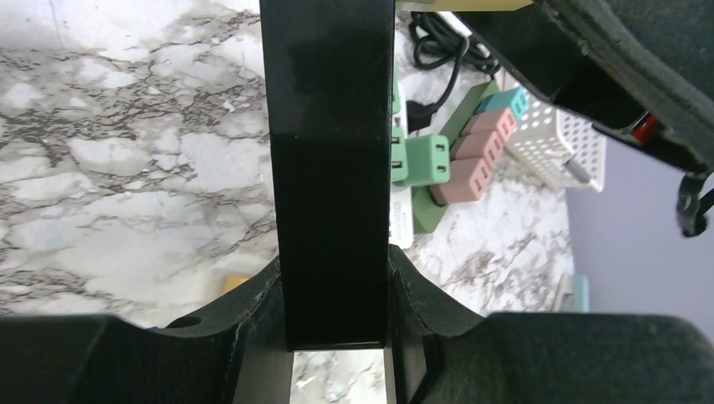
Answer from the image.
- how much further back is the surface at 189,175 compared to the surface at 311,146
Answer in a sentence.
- The surface at 189,175 is farther by 0.154 m.
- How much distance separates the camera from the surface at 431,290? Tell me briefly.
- Close to 0.095 m.
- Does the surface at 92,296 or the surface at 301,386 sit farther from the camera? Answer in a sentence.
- It would be the surface at 301,386.
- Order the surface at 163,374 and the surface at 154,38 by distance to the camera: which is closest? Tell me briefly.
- The surface at 163,374, it seems.
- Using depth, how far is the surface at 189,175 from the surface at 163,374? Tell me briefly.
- About 0.222 m apart.
